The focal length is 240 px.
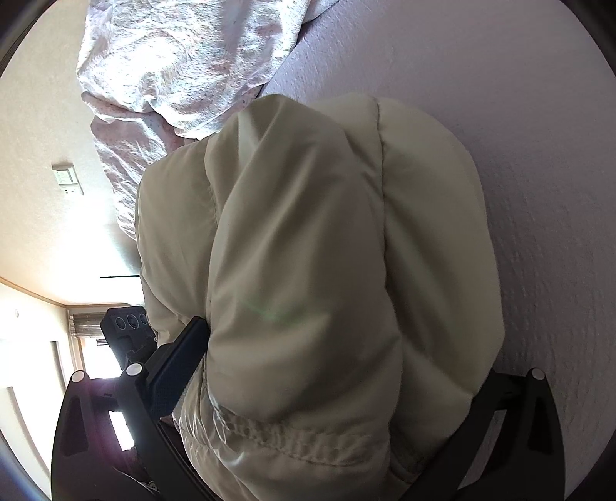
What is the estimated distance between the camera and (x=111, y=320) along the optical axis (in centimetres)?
21.1

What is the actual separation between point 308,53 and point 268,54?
0.177ft

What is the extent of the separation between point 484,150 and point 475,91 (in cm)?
2.9

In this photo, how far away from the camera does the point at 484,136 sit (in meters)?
0.068

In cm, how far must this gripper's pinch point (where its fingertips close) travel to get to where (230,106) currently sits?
26.4

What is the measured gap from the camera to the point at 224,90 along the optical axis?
225 mm

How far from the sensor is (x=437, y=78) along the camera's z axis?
79 mm

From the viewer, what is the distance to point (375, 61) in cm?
10.8

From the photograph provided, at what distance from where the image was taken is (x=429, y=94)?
0.280 feet

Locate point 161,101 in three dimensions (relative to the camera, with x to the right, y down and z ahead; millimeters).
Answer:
(-196, -200, 227)

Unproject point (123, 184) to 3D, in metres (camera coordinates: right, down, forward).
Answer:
(-0.389, -0.140, 0.375)

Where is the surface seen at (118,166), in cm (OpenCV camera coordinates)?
(-37.6, -16.6, 33.6)

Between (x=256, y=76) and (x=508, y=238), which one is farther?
(x=256, y=76)

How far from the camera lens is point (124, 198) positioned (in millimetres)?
408

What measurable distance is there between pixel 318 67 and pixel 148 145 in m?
0.323

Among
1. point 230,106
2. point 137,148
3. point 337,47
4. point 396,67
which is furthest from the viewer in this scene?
point 137,148

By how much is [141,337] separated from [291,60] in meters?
0.379

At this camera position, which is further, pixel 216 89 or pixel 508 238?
pixel 216 89

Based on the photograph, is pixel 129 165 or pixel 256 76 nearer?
pixel 256 76

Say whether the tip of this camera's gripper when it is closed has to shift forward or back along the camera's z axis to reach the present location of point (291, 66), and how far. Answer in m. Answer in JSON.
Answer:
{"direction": "forward", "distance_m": 0.062}

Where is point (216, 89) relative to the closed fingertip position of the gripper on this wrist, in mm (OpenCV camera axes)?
(-112, -232, 95)

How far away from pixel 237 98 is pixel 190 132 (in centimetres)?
9.4

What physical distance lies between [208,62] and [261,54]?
59 mm

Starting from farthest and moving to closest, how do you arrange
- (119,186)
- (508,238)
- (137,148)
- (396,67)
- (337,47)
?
1. (119,186)
2. (137,148)
3. (337,47)
4. (396,67)
5. (508,238)

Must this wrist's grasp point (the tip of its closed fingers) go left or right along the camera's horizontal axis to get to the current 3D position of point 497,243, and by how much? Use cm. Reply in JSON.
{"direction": "right", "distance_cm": 7.2}

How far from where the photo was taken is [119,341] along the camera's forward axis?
202 mm

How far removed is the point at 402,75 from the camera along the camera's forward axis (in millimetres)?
95
